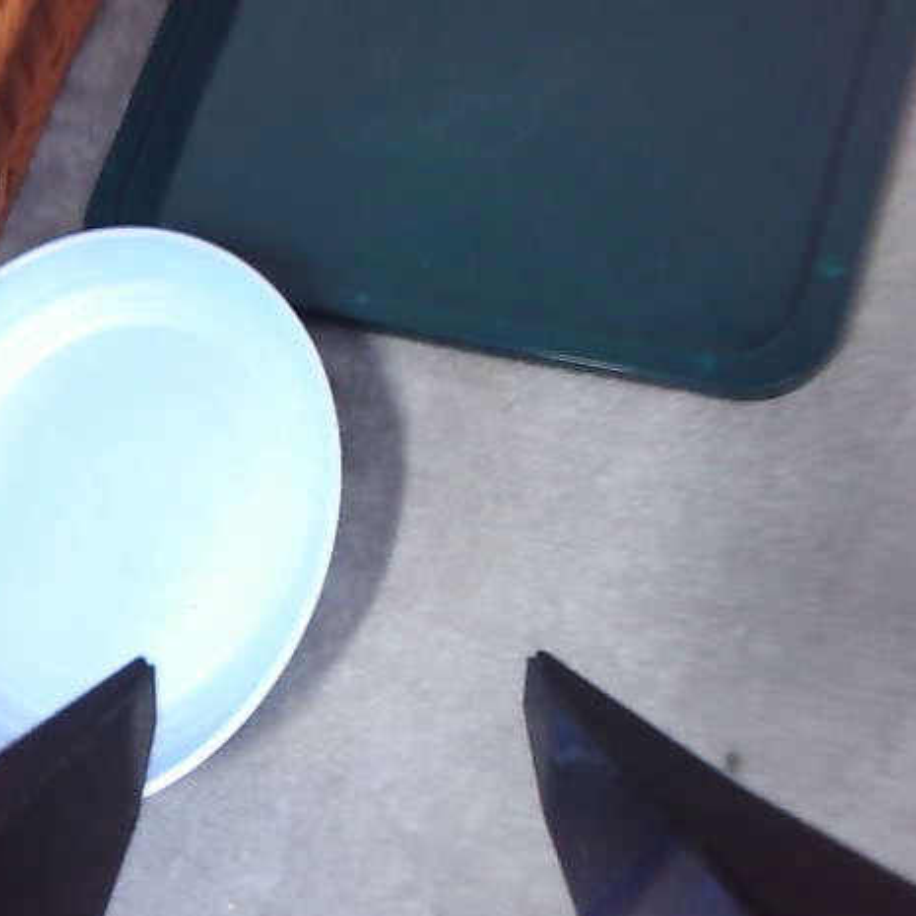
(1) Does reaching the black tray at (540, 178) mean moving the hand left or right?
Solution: Right, I think.
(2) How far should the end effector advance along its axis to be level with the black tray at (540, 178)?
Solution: Approx. 194 mm.
